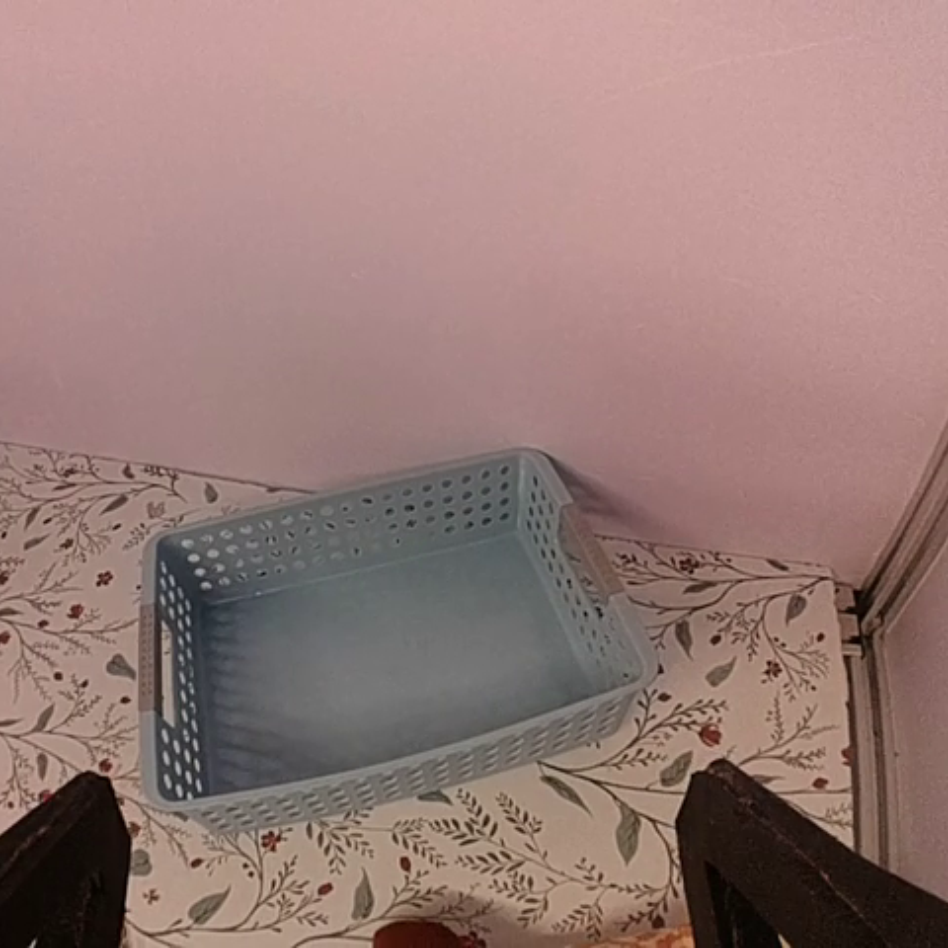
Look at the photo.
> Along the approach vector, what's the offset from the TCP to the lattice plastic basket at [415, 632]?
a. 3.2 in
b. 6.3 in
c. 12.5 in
c.
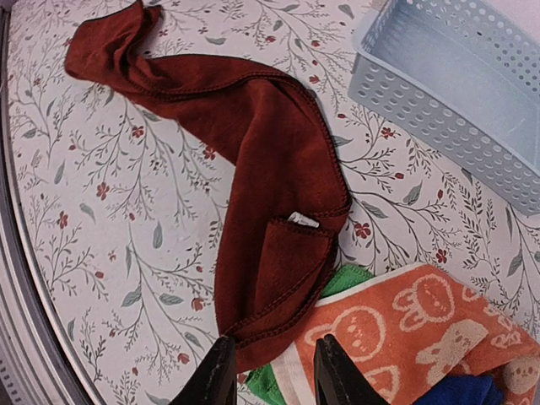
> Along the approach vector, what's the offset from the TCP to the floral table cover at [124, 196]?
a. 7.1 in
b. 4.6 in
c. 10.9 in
a.
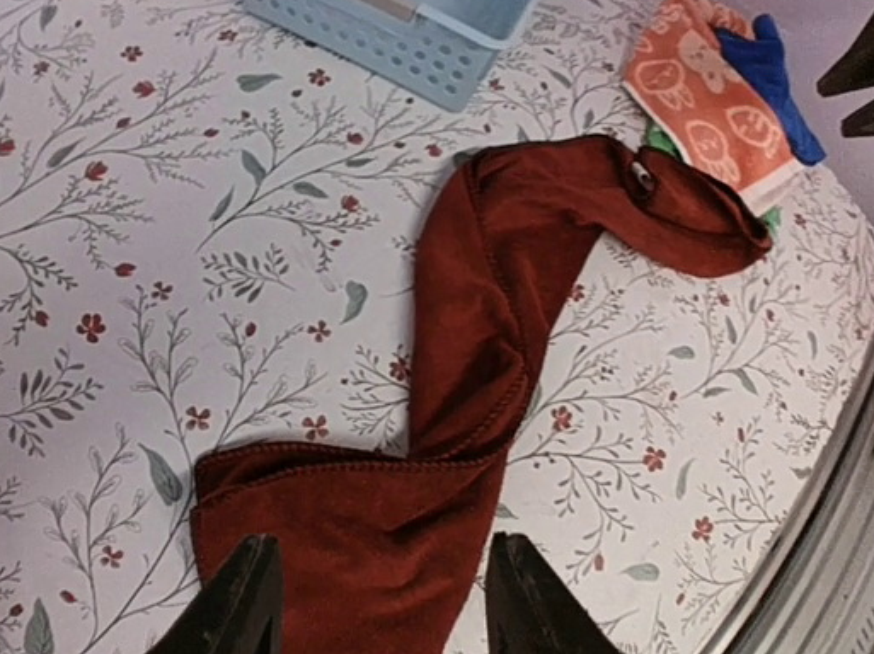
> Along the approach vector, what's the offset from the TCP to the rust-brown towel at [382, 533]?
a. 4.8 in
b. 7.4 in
a.
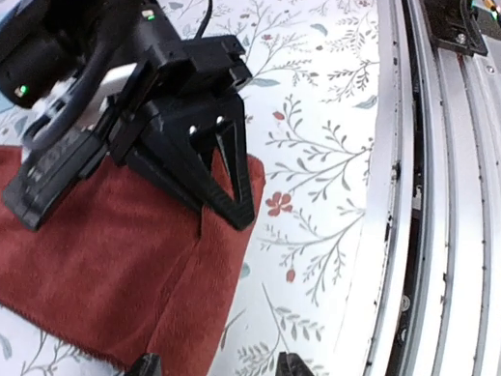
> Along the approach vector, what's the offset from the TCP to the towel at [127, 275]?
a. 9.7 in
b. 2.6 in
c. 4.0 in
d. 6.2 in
c.
